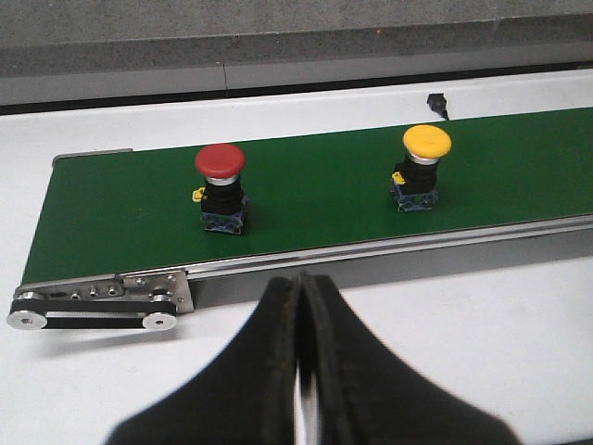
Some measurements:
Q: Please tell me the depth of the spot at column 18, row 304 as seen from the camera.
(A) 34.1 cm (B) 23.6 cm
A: (A) 34.1 cm
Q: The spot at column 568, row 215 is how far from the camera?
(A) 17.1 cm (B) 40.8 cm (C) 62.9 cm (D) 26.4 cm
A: (B) 40.8 cm
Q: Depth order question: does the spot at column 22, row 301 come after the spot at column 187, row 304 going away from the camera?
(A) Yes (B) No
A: (B) No
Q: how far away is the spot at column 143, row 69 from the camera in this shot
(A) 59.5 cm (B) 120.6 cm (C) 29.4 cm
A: (A) 59.5 cm
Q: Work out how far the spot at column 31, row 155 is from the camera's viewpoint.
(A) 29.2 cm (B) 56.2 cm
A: (B) 56.2 cm
